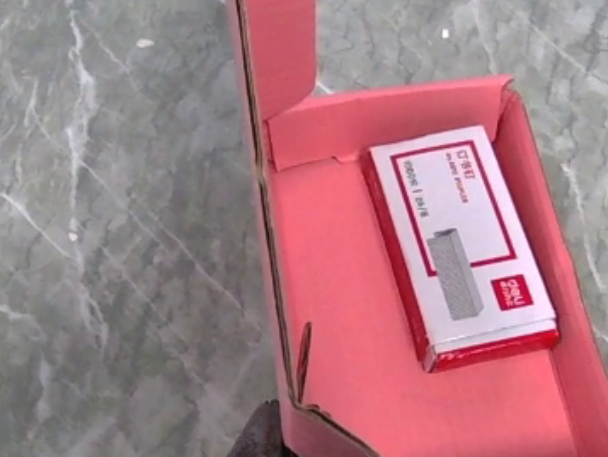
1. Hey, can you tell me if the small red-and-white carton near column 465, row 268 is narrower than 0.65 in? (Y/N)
N
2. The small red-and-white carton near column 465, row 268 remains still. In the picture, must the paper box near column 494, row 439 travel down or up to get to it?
up
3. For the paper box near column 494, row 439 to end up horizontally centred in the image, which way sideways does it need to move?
left
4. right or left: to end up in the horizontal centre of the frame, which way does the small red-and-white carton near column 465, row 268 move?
left
